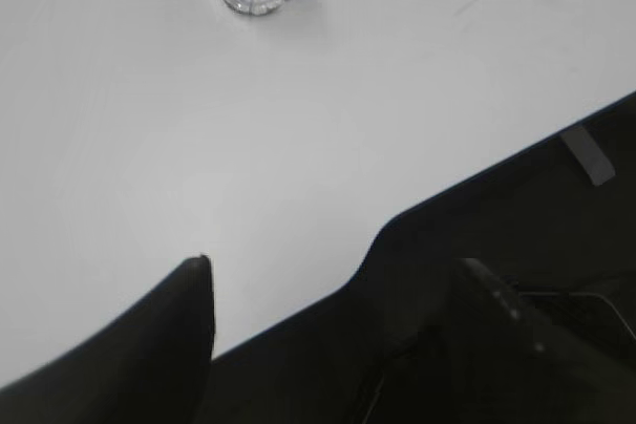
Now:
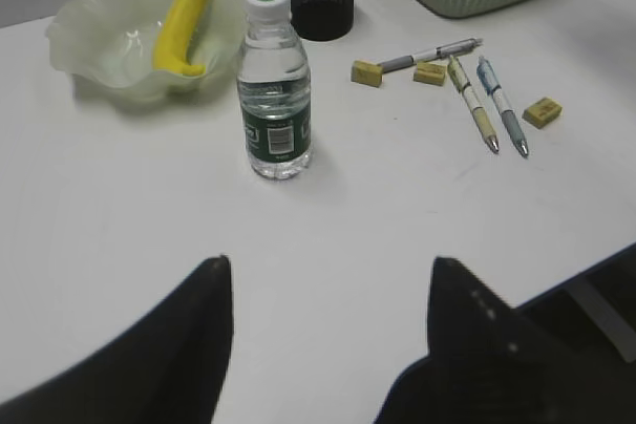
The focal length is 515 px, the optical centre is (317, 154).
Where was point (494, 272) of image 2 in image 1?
[489, 119]
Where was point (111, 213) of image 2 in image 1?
[65, 54]
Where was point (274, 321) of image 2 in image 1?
[254, 173]
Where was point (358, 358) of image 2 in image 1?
[342, 209]
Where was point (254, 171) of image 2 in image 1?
[226, 5]
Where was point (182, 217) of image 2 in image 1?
[146, 60]
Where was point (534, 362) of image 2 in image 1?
on the gripper
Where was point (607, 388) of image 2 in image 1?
on the gripper
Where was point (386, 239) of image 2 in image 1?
[375, 85]
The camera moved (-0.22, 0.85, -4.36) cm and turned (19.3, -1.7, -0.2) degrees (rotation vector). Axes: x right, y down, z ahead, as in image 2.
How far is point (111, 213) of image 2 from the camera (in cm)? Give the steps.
In image 1: (65, 54)
Lens distortion: small
With the camera's turn undone = (65, 54) rotated by (-19.3, 1.7, 0.2) degrees = (86, 229)
Shift in x = 86 − 111 = -25 px
Pixels from centre = 86 − 317 = -231 px
Depth = (focal length × move right − pixels from centre × move ahead) / shift = (515 × (-0.22) − (-231) × (-4.36)) / (-25) = (-113.3 − 1007.16) / (-25) = -1120.46 / (-25) = 44.8 cm
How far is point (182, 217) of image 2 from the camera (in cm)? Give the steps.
In image 1: (146, 60)
Lens distortion: small
With the camera's turn undone = (146, 60) rotated by (-19.3, 1.7, 0.2) degrees = (164, 235)
Shift in x = 164 − 182 = -18 px
Pixels from centre = 164 − 317 = -153 px
Depth = (focal length × move right − pixels from centre × move ahead) / shift = (515 × (-0.22) − (-153) × (-4.36)) / (-18) = (-113.3 − 667.08) / (-18) = -780.38 / (-18) = 43.4 cm
